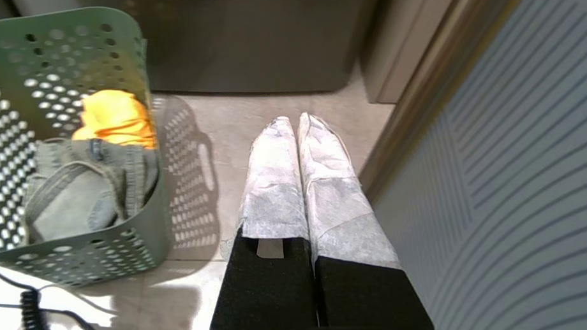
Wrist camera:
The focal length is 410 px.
camera-nearest of point [169, 87] and point [203, 37] ... point [203, 37]
point [22, 141] z distance from camera ... 692 millimetres
point [438, 213] depth (from camera) ... 436 millimetres
